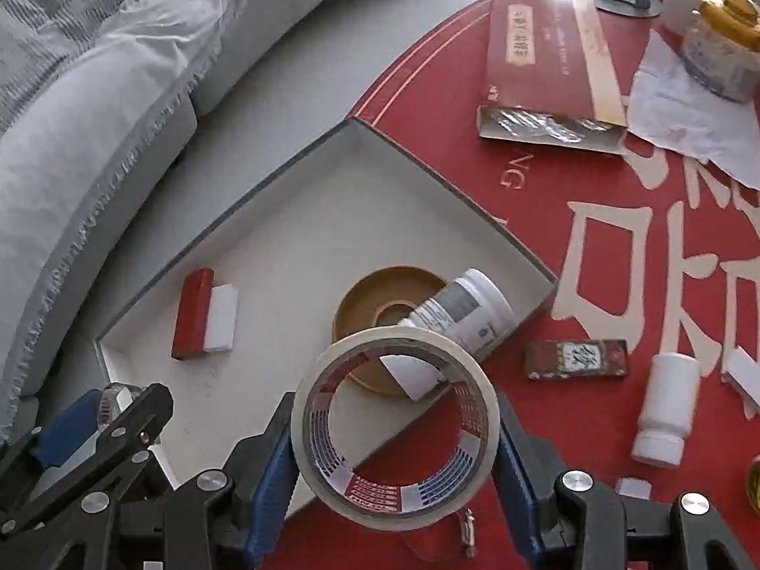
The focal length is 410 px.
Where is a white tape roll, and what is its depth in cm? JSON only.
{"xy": [378, 506], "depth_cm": 9.4}
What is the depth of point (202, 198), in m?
0.942
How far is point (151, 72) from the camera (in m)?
0.629
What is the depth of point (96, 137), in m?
0.584
